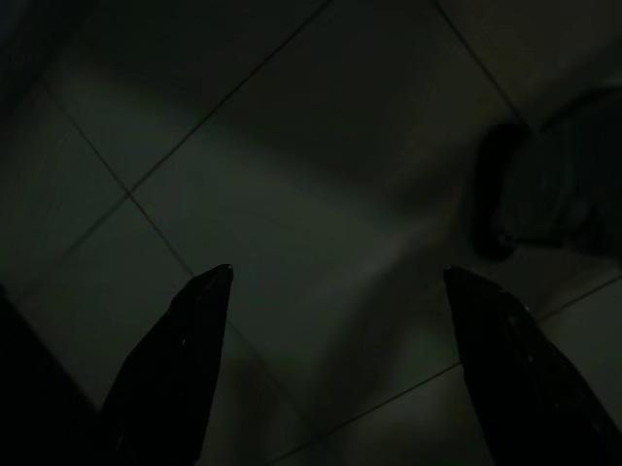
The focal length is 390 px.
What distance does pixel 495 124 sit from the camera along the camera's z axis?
0.469m

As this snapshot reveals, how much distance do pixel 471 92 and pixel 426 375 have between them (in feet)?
1.250

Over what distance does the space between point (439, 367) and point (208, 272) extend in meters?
0.516

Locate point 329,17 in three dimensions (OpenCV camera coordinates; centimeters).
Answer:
(2.3, -26.7, 47.9)

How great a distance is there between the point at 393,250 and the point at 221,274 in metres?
0.438

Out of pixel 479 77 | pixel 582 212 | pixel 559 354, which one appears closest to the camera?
pixel 559 354

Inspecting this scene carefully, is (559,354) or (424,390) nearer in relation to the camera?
(559,354)

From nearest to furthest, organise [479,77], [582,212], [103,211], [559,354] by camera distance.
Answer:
[559,354] → [582,212] → [479,77] → [103,211]

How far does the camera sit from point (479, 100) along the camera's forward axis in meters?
0.467

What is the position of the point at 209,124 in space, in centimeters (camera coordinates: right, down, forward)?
(-14.2, -15.2, 54.1)

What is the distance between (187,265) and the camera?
23.56 inches

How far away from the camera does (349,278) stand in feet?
1.777

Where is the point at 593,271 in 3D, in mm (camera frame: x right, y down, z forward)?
(353, 47, 483)

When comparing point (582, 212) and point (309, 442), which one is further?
point (309, 442)

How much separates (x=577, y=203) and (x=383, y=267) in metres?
0.358

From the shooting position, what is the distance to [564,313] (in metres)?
0.492

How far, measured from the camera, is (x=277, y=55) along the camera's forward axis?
0.499 m

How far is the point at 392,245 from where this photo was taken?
1.705ft

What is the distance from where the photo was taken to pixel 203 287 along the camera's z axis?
0.304 ft

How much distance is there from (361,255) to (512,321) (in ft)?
1.494

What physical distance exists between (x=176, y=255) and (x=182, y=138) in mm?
178

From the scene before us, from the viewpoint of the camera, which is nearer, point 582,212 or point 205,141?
point 582,212

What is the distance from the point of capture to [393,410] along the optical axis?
1.867ft
